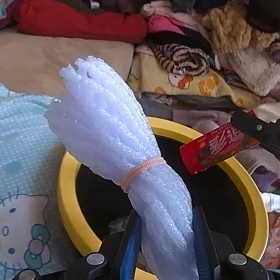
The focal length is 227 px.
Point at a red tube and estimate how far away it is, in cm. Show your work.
Pixel: (216, 149)
Opposite edges: (211, 131), (224, 160)
Size in pixels = sqrt((224 - 211)**2 + (160 - 131)**2) = 32 px
Physical size ~ 3.3 cm
Distance = focal length * physical size / size in pixels = 227 * 3.3 / 32 = 23.4 cm
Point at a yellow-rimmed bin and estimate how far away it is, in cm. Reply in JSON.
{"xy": [256, 205], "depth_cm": 30.0}
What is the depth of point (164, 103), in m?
0.90
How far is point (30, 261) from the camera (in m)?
0.18
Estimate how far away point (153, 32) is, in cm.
81.0
